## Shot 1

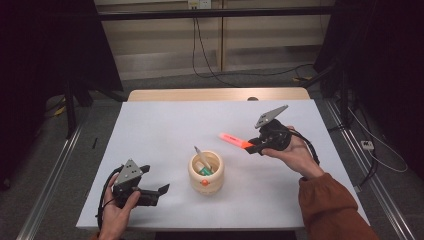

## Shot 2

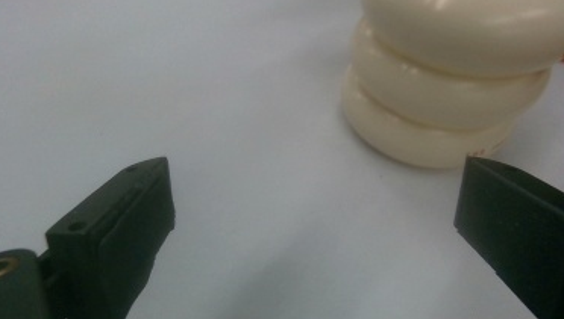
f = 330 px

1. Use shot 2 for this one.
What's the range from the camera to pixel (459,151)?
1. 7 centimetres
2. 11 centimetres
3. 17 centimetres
3
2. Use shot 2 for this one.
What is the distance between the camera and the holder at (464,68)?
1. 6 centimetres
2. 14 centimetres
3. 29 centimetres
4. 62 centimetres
2
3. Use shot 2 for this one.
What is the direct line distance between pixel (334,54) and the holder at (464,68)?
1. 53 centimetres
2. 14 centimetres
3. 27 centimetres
2
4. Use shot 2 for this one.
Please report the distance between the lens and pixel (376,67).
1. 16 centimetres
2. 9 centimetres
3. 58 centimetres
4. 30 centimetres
1
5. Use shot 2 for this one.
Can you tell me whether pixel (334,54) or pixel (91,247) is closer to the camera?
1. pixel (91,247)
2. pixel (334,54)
1
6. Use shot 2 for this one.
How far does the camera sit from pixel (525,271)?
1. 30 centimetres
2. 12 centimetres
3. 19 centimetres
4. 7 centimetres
4
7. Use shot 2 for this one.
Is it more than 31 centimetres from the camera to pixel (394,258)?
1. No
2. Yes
1
